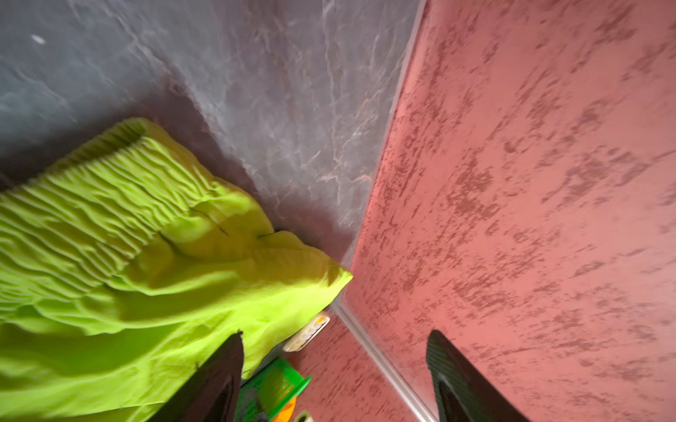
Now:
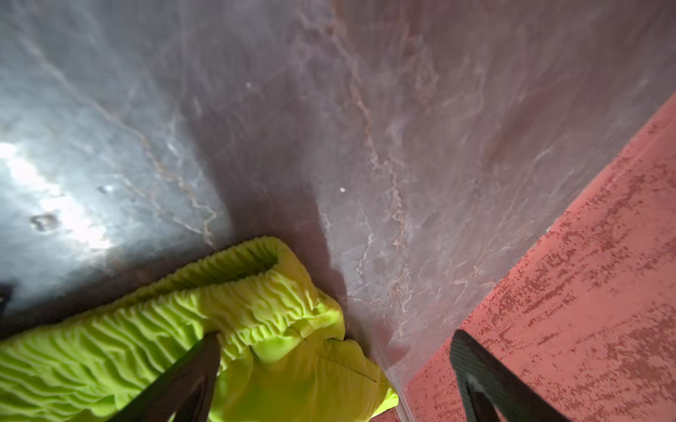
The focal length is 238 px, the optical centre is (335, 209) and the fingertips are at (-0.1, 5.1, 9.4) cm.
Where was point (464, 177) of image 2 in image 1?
[240, 32]
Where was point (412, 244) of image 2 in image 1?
[230, 130]
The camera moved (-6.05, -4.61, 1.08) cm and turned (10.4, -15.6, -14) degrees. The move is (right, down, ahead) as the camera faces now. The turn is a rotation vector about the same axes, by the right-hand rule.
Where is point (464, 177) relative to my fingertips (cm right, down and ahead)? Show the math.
Match in image 1: (240, 32)
Lens distortion: small
Without the rotation = (240, 32) rotated by (-10.4, 15.6, 14) degrees = (348, 90)
Shift in x = 348 − 464 = -116 px
Pixels from centre = 348 − 335 = 13 px
Depth = (focal length × move right − pixels from centre × move ahead) / shift = (238 × (-6.05) − 13 × 1.08) / (-116) = (-1439.9 − 14.04) / (-116) = -1453.94 / (-116) = 12.5 cm
Right of the camera = (x − centre x) × depth / focal length = (464 − 335) × 12.5 / 238 = 6.8 cm
Down from the camera = (y − centre y) × depth / focal length = (177 − 209) × 12.5 / 238 = -1.7 cm
Offset = (right, down, depth) − fingertips = (6.8, -1.7, 12.5) − (-0.1, 5.1, 9.4) = (6.9, -6.8, 3.1) cm
Between the fingers? no
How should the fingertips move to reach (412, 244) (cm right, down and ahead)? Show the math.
Match in image 1: (230, 130)
Lens distortion: small
Without the rotation = (230, 130) rotated by (-10.4, 15.6, 14) degrees = (318, 166)
Shift in x = 318 − 412 = -94 px
Pixels from centre = 318 − 335 = -17 px
Depth = (focal length × move right − pixels from centre × move ahead) / shift = (238 × (-6.05) − (-17) × 1.08) / (-94) = (-1439.9 − (-18.36)) / (-94) = -1421.54 / (-94) = 15.1 cm
Right of the camera = (x − centre x) × depth / focal length = (412 − 335) × 15.1 / 238 = 4.9 cm
Down from the camera = (y − centre y) × depth / focal length = (244 − 209) × 15.1 / 238 = 2.2 cm
Offset = (right, down, depth) − fingertips = (4.9, 2.2, 15.1) − (-0.1, 5.1, 9.4) = (5.0, -2.9, 5.7) cm
Between the fingers? no
